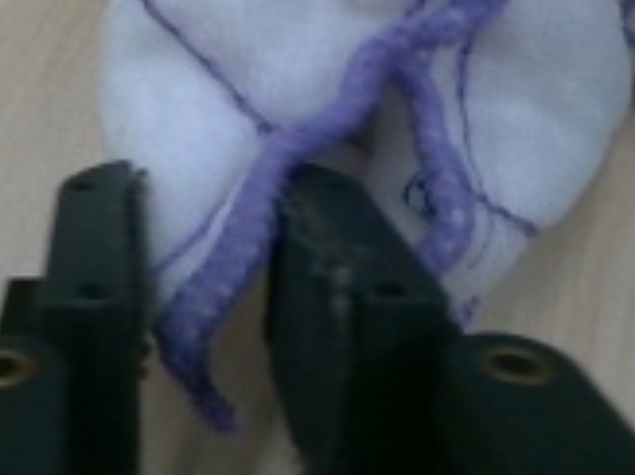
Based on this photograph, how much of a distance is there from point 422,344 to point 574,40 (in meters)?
0.045

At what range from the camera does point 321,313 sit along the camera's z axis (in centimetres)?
7.9

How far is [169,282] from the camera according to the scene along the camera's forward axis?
3.43 inches

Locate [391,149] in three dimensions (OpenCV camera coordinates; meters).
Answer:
(0.008, -0.010, 0.097)

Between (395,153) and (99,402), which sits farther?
(395,153)

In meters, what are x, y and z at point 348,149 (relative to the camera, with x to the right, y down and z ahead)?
(0.003, -0.010, 0.098)

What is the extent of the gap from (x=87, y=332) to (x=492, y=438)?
32 mm

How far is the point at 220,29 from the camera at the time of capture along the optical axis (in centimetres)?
9.7

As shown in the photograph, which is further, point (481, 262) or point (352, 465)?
point (481, 262)

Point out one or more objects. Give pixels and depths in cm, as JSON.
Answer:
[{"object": "cloth", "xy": [403, 33], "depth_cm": 9.3}]

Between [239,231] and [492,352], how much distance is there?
0.090ft

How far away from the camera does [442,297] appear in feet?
0.250

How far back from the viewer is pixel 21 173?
133mm

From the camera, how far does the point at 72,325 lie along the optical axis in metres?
0.069

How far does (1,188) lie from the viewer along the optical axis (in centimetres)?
13.1

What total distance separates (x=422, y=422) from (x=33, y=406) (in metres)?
0.035

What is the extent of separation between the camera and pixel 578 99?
0.102 meters

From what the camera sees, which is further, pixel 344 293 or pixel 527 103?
pixel 527 103
